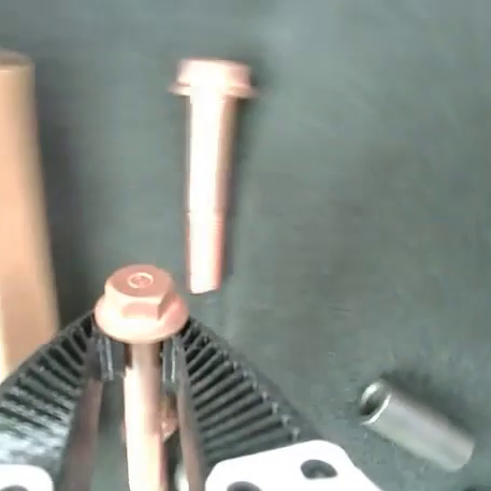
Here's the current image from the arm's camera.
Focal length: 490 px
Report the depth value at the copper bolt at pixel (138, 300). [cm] ~11.2 cm
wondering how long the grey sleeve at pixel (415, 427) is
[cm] ~4.3 cm
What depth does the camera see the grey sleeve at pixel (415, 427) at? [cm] ~16.9 cm
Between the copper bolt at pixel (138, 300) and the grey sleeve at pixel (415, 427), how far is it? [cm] ~11.8 cm
